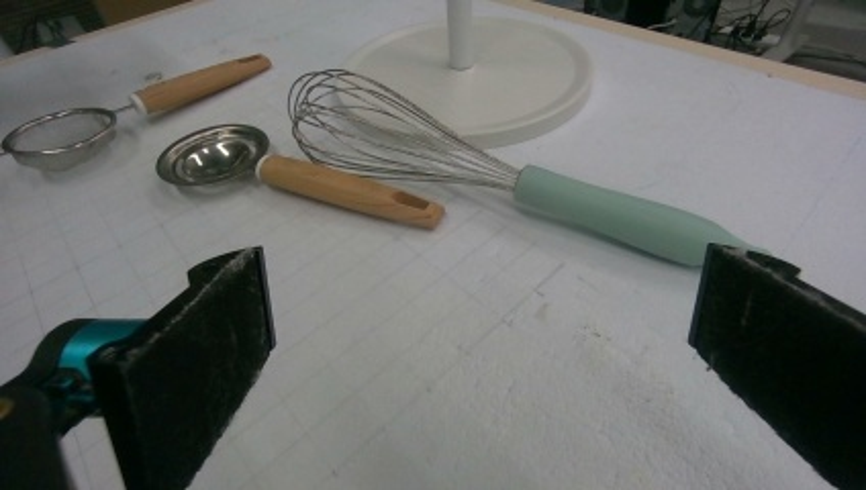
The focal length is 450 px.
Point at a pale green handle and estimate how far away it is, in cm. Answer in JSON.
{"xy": [654, 227], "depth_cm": 21.5}
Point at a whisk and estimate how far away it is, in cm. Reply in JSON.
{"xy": [364, 133], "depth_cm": 32.5}
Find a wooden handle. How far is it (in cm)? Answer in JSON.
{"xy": [307, 178], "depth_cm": 26.3}
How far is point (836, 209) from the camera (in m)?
0.24
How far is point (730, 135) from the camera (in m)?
0.29
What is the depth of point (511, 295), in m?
0.22
